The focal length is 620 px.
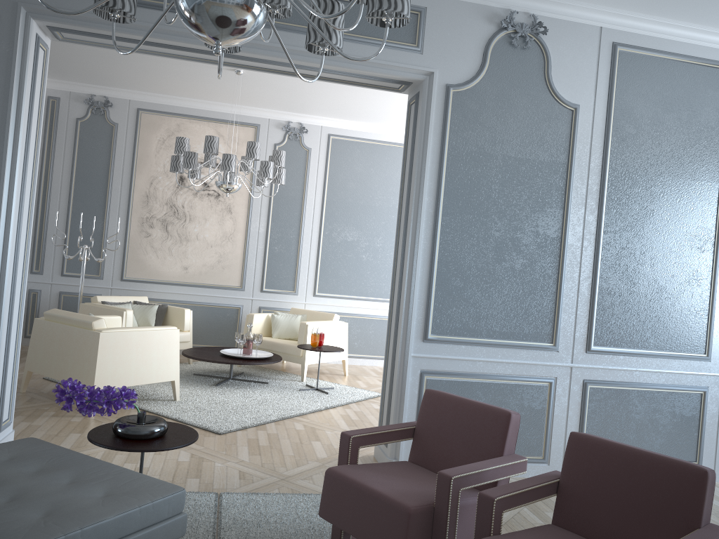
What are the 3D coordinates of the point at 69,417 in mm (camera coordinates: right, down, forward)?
(-1843, 1010, 3961)

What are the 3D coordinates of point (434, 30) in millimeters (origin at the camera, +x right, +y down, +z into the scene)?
(419, -1268, 3460)

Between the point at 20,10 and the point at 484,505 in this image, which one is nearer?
the point at 484,505

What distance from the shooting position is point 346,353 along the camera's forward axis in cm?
635

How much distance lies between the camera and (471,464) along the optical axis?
2186 mm

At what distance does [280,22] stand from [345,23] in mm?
348

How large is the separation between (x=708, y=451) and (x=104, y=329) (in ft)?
12.9

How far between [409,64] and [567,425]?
7.42ft

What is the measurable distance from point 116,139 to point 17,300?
374 centimetres

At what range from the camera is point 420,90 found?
3496 millimetres

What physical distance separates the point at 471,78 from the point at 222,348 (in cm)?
356

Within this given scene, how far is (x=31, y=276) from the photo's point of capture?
6.41m

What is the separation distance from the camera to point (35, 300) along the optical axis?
253 inches

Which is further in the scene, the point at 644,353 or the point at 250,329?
the point at 250,329

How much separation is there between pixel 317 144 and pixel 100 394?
16.4 feet

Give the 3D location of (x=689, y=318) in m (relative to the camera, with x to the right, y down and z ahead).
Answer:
(2.02, 0.37, 3.80)

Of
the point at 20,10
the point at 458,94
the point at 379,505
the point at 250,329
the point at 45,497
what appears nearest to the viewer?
the point at 45,497

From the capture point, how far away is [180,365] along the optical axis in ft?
19.8

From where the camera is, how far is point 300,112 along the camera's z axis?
22.4 ft

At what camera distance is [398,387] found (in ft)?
11.3

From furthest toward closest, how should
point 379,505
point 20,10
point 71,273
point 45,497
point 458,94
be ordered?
point 71,273 → point 458,94 → point 20,10 → point 379,505 → point 45,497

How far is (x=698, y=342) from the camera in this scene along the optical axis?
12.5ft

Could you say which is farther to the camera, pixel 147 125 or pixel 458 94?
pixel 147 125
